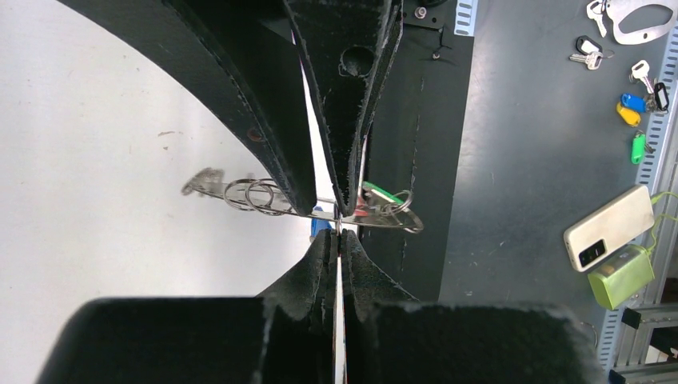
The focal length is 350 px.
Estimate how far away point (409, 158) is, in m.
0.460
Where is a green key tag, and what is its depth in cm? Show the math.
Position in the image: (639, 140)
Edge pixels: (636, 164), (639, 133)
Span in pixels = √((639 - 636)² + (164 - 133)²) = 31 px
Physical span ≈ 5.0 cm
Distance from the camera = focal length · physical span / span in pixels = 350 · 5.0 / 31 = 56.5 cm
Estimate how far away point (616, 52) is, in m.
0.508
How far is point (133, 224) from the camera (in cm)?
39.4
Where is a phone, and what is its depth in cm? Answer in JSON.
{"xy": [613, 226], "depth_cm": 55.6}
